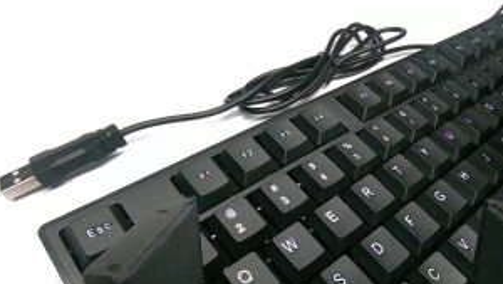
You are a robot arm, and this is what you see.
The USB plug at (61, 162) measures 1.3 centimetres across.
The distance from the camera to the USB plug at (61, 162) comes out to 13.9 centimetres.
